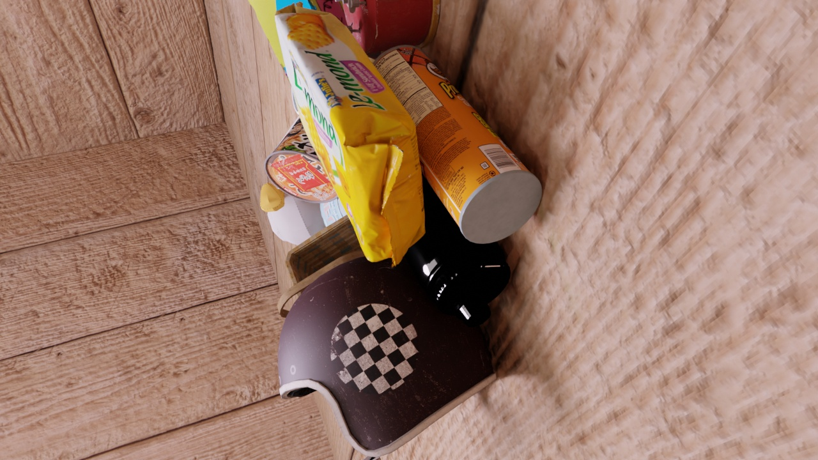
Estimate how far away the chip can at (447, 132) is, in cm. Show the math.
Edge pixels: (375, 61), (522, 225)
Real size across the view: about 20.4 cm
Apparent size = sqrt((522 - 375)^2 + (225 - 61)^2) = 220 px
Focal length: about 590 px
Distance from the camera = focal length * real size / apparent size = 590 * 20.4 / 220 = 54.7 cm
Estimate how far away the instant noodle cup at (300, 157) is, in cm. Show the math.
Edge pixels: (296, 120), (334, 199)
Real size across the view: about 13.9 cm
Apparent size = sqrt((334 - 296)^2 + (199 - 120)^2) = 88 px
Distance from the camera = focal length * real size / apparent size = 590 * 13.9 / 88 = 93.2 cm
